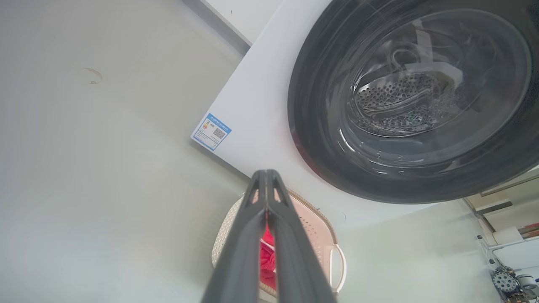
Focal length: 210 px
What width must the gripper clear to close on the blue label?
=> approximately 2.7 in
